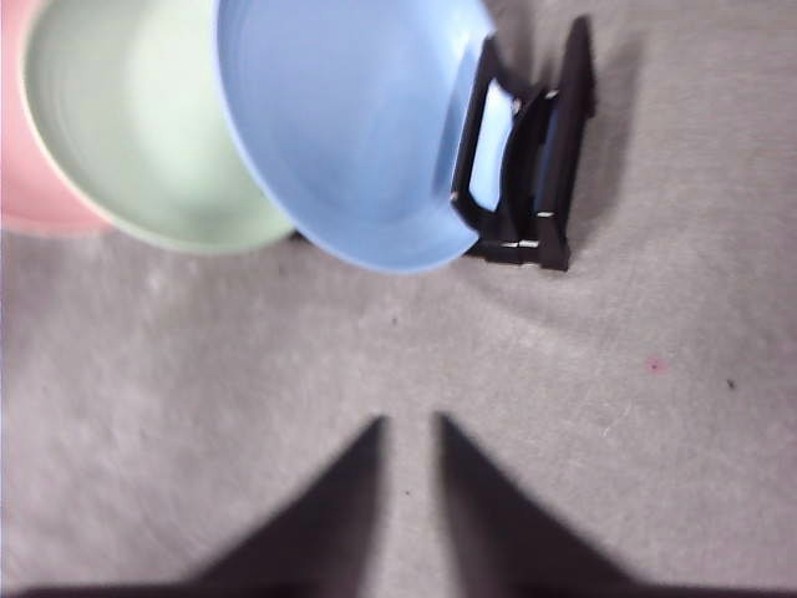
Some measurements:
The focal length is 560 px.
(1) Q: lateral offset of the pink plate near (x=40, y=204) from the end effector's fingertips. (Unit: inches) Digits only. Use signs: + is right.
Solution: -10.2
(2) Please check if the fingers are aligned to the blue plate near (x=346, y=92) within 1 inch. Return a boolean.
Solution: False
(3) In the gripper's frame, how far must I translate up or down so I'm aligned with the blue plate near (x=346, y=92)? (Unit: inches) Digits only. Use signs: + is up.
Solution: 2.6
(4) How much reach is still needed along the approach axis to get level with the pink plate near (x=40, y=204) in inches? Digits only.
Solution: 11.4
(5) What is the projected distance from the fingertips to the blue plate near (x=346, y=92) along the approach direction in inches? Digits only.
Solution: 9.0
